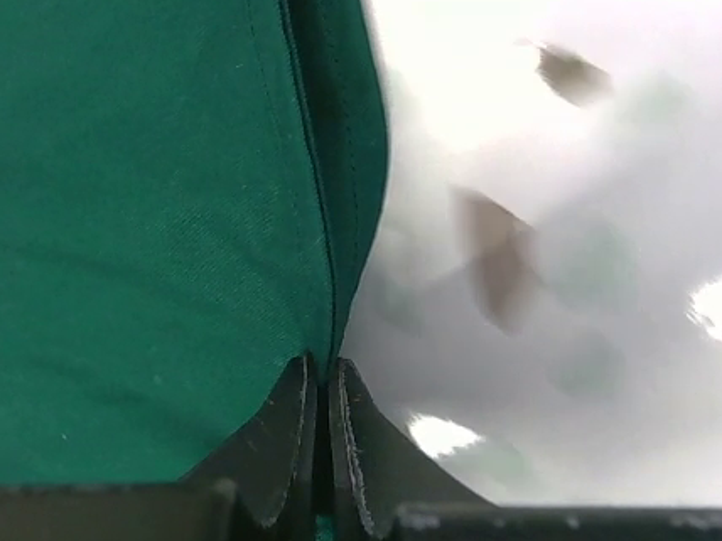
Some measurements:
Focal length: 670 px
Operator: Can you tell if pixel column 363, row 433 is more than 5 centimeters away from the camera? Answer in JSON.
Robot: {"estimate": true}
